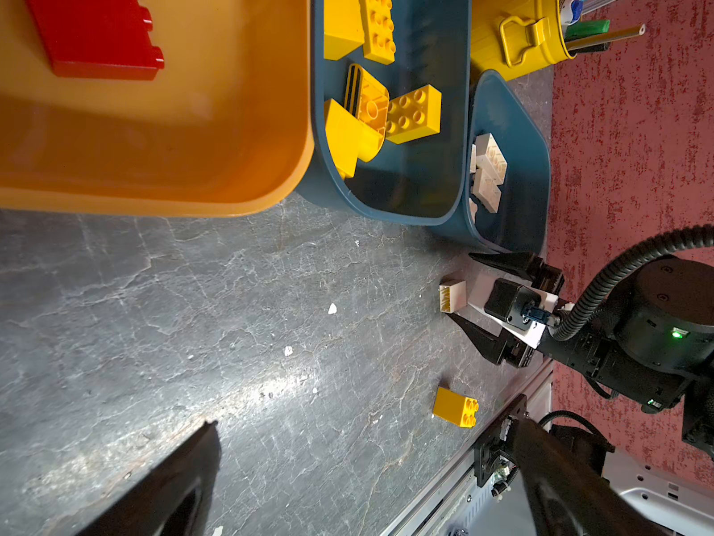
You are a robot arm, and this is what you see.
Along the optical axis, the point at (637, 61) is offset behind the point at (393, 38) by 28cm.
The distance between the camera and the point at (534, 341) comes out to 28cm.
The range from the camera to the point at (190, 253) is 18cm.
